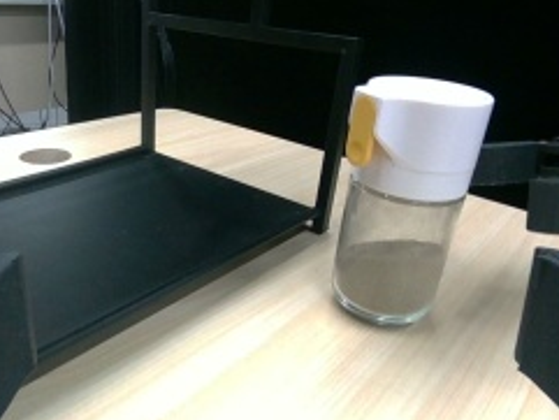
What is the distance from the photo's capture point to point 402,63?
1.007m

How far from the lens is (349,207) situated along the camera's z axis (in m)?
0.268

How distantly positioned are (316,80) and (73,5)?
2.270 feet

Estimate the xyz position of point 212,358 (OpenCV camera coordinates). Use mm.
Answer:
(-32, 70, 232)

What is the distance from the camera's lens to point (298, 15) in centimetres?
115.3

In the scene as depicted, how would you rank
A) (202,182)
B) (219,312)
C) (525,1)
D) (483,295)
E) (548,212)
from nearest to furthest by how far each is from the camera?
(548,212)
(219,312)
(483,295)
(202,182)
(525,1)

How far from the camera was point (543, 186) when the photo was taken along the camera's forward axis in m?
0.217

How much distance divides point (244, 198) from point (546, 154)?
7.75 inches

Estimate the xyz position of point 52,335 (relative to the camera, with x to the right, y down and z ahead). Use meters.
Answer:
(-0.105, 0.058, 0.221)

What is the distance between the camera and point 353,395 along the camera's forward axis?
0.734ft

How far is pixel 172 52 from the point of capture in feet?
4.380

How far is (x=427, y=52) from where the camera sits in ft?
3.191

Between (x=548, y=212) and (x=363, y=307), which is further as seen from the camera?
(x=363, y=307)

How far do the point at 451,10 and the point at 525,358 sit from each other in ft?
3.138

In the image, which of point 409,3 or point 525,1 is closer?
point 525,1

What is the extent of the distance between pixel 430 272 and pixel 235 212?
5.88 inches

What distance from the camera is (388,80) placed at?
0.255 metres

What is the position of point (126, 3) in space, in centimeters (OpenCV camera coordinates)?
(-38.9, -52.3, 125.5)

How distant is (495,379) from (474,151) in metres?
0.109

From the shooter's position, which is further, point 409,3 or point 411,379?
point 409,3

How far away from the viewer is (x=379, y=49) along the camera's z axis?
1.040 metres

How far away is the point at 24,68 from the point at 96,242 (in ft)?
5.129

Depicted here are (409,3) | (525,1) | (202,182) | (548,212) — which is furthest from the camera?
(409,3)
